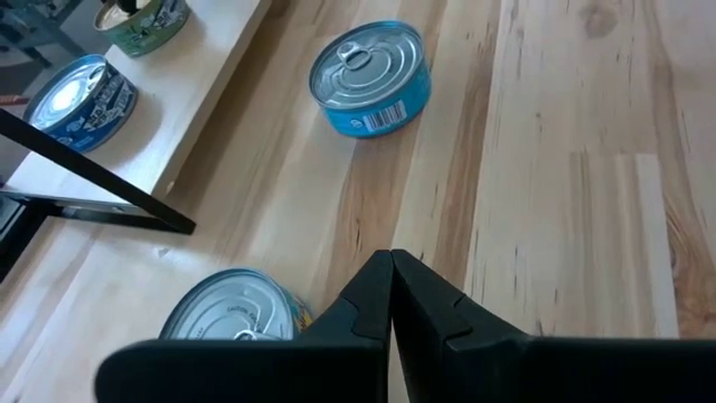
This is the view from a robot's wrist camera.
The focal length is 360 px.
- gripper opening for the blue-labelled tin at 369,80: 3.0 inches
